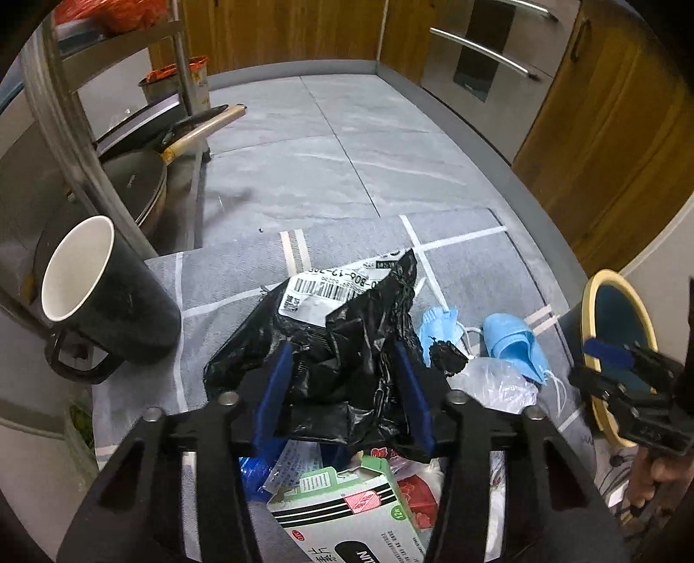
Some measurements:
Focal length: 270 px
Question: How far away from the viewer does the point at column 241, row 185 sit, in centimeters?
Answer: 62.9

Question: Between the point at column 520, row 304 and the point at column 297, row 428, how far is it, in centimeters?
Answer: 25.8

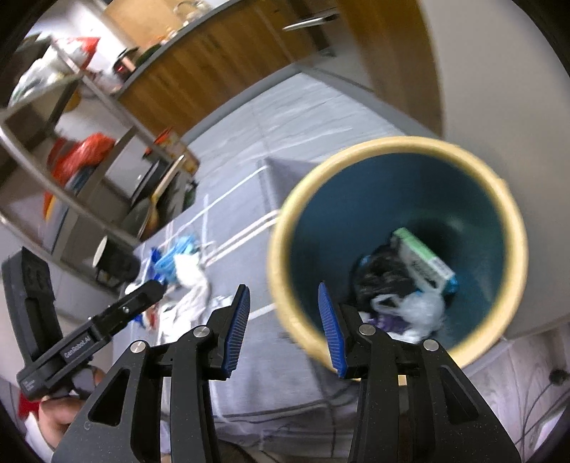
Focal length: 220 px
Question: How far away from the viewer does the point at column 213, row 99 sit, in centimeters?
Answer: 134.4

Question: Between the point at column 431, row 292 and the point at column 213, row 99, how far is it, in centimeters?
Answer: 171.3

